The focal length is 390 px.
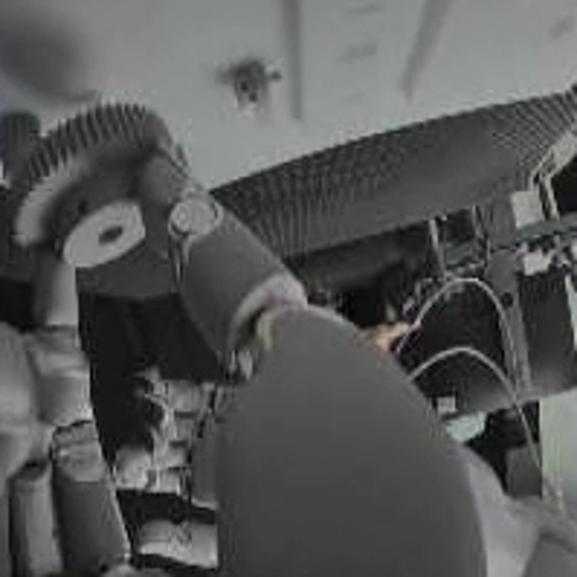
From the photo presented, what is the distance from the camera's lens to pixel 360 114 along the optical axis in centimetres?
24.8

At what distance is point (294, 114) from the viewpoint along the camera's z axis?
228mm

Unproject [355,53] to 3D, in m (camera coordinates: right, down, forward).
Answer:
(0.036, -0.087, 0.180)

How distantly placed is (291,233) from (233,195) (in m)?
0.214

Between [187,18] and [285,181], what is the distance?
0.207 meters

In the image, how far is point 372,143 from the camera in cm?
31.0

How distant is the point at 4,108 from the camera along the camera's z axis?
0.125 metres

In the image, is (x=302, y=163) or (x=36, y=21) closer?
(x=36, y=21)

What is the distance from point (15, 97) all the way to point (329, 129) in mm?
190

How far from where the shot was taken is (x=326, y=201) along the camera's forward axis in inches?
16.91

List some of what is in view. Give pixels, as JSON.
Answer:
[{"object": "small gear", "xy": [94, 184]}]

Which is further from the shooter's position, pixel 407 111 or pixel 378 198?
pixel 378 198

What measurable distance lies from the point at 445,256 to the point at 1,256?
4.187ft

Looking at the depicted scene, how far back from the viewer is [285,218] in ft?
1.494

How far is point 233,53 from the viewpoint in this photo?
0.524 feet

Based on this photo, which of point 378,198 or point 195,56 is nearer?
point 195,56

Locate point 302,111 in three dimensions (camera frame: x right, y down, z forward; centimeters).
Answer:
(1.2, -8.1, 22.6)

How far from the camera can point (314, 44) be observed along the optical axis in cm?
16.4
